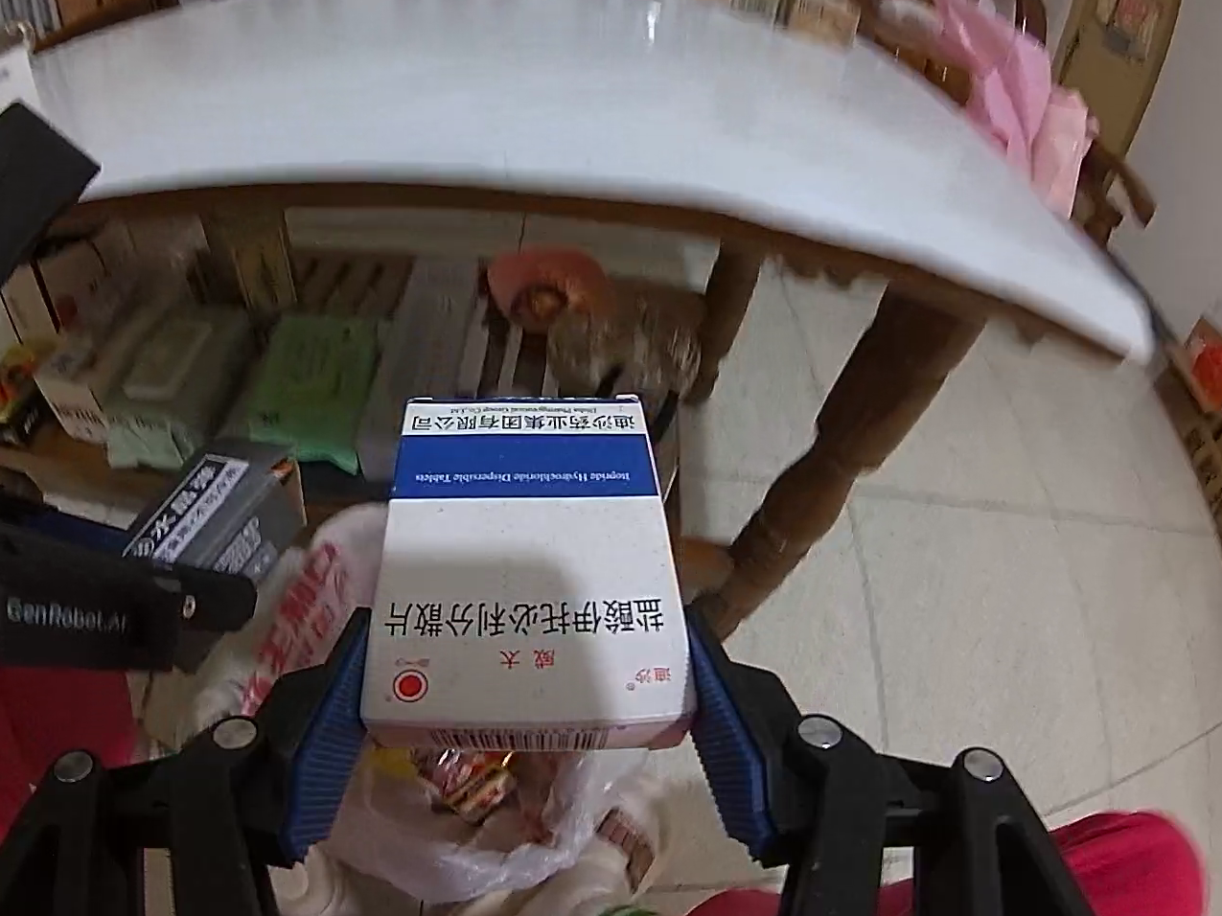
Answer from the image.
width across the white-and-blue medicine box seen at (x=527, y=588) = 2.3 inches
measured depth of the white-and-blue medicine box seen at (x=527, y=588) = 4.5 inches
